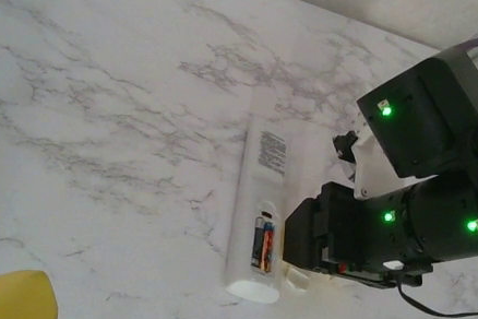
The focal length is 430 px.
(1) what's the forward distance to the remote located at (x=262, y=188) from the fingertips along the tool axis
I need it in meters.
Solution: 0.266 m
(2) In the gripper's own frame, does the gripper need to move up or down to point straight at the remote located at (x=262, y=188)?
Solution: down
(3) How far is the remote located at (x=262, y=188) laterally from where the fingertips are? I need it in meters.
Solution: left by 0.009 m
